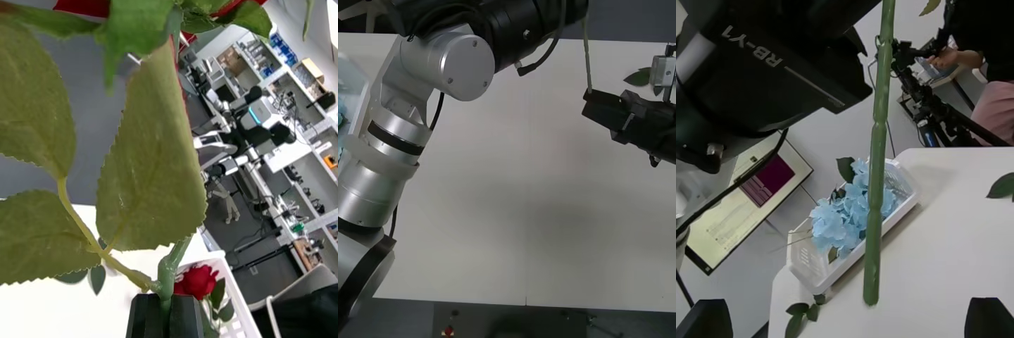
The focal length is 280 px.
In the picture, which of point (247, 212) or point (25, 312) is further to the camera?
point (247, 212)

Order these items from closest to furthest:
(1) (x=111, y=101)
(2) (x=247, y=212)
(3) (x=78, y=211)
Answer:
(3) (x=78, y=211) < (1) (x=111, y=101) < (2) (x=247, y=212)

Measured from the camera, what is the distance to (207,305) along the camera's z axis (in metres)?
0.68

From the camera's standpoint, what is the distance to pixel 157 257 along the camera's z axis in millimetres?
721

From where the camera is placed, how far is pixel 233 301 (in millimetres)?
734

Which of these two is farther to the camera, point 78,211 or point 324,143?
point 324,143

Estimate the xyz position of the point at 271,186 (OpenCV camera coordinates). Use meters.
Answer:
(1.085, 0.183, 2.931)

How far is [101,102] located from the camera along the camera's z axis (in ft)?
8.84

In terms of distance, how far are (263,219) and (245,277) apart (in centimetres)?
122.9

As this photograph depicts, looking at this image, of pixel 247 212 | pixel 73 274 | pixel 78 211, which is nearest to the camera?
pixel 73 274

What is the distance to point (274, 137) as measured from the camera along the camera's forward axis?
1.97 meters

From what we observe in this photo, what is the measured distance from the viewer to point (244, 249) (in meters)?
3.17

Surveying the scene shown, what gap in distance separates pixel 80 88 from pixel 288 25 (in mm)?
4975

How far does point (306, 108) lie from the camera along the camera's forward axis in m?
5.40

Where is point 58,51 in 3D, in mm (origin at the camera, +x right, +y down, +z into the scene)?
(-1052, -1114, 2580)

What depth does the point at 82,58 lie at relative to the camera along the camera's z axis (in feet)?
9.59

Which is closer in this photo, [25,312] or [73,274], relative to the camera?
[25,312]

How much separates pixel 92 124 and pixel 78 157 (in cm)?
49.3

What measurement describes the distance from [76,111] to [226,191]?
2.26 m

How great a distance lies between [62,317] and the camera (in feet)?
1.44

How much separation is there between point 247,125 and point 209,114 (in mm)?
4173

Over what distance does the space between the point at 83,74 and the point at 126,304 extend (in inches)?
101.76

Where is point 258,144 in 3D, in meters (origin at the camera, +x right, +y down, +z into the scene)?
(0.658, -0.184, 2.027)
